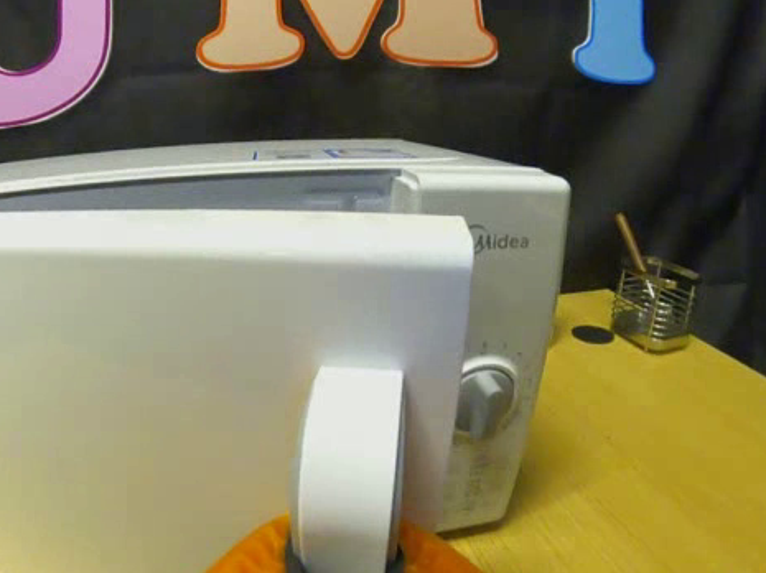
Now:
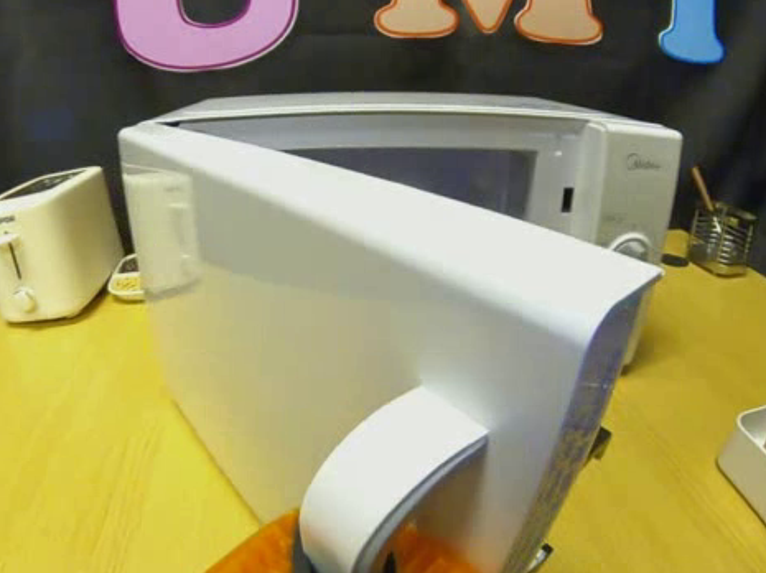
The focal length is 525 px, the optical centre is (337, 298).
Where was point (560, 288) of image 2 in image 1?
moved
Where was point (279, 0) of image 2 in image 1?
[92, 36]
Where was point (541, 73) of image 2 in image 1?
[417, 106]
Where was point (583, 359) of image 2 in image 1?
moved
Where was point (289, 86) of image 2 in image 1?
[101, 139]
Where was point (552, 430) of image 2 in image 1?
moved
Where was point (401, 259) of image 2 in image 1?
moved
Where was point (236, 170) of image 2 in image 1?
moved
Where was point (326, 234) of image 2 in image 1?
moved
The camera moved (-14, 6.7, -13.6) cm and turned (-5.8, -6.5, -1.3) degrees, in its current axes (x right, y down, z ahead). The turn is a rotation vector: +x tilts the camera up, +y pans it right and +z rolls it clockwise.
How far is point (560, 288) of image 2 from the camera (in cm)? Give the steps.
Match in image 1: it moved, so can't triangulate
Depth by eye ≈ 9.2 cm
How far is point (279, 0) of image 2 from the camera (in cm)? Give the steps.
Match in image 1: (92, 36)
Lens distortion: too large to triangulate
Depth by eye ≈ 62.1 cm
